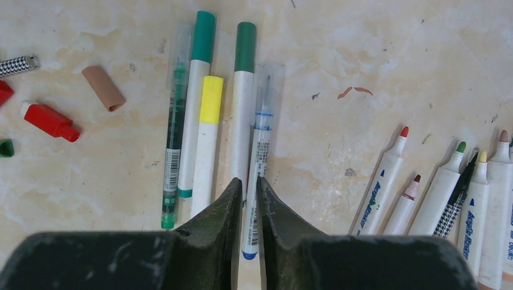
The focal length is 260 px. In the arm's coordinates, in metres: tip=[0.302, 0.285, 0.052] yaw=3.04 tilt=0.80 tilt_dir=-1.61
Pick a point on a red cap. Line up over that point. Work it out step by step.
Red cap: at (6, 90)
Where the gripper would land: (253, 174)
Gap right in the image ≈ -0.174 m
Gap up in the image ≈ 0.057 m
Image right, in the arm's axes = (cos(yaw), sin(yaw)) = (cos(3.04), sin(3.04)) = (-0.995, 0.101)
Image up, in the arm's axes = (-sin(yaw), cos(yaw)) = (-0.101, -0.995)
Move = gap right · image right + gap up · image up = -0.174 · (-0.995, 0.101) + 0.057 · (-0.101, -0.995) = (0.167, -0.074) m
Target = tip + move = (0.302, 0.285) + (0.167, -0.074) = (0.469, 0.211) m
Distance to move = √(0.167² + (-0.074)²) = 0.183 m
Lined up before moving (within 0.02 m)? 0.183 ≥ 0.02, so no
